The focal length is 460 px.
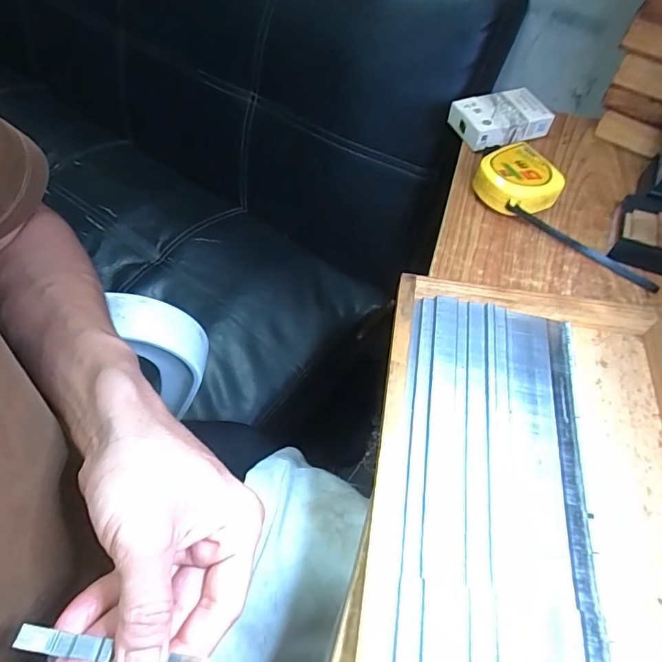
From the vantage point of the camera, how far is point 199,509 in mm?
230

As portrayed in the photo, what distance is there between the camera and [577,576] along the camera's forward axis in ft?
0.85

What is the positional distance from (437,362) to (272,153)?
2.203ft

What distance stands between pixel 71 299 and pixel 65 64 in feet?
3.73

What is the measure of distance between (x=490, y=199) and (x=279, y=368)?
43.7cm

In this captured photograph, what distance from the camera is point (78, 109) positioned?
1.14m

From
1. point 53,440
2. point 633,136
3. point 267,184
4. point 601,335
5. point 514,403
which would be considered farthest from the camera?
point 267,184

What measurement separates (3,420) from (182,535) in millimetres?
105

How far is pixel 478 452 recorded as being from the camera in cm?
29.3

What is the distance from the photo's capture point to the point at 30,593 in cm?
23.7

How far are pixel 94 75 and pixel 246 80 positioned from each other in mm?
401

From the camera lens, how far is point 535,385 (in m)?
0.32

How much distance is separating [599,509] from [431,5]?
2.033 feet

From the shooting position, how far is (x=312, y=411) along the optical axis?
0.85 meters

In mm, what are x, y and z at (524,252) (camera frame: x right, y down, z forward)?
(167, -67, 398)

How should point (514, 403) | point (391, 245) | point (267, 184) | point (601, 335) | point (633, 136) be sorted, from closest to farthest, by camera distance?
point (514, 403) → point (601, 335) → point (633, 136) → point (391, 245) → point (267, 184)

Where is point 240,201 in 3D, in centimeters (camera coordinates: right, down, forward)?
(-19.3, -27.6, 98.6)

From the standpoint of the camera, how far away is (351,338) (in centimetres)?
80.8

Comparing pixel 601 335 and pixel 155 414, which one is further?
pixel 601 335

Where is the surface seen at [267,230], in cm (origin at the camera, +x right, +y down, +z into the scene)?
(-12.6, -20.0, 91.4)

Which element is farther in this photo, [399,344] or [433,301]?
[433,301]

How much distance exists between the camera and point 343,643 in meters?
0.25
